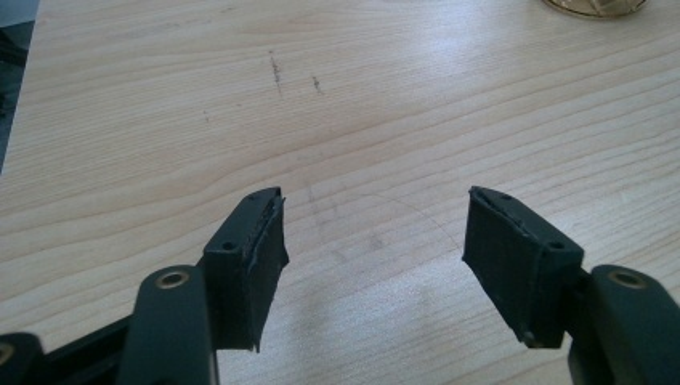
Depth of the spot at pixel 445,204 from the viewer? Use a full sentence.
The distance from the camera to the spot at pixel 445,204 is 15.6 centimeters.

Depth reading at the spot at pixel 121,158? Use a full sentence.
The spot at pixel 121,158 appears at a camera distance of 17.9 centimeters.

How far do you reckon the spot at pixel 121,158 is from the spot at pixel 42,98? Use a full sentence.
The vector from the spot at pixel 121,158 to the spot at pixel 42,98 has a length of 7.7 centimeters.

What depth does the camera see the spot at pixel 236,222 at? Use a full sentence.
Measured from the camera, the spot at pixel 236,222 is 8.2 centimeters away.

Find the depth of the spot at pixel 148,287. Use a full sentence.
From the lens, the spot at pixel 148,287 is about 6.6 centimeters away.

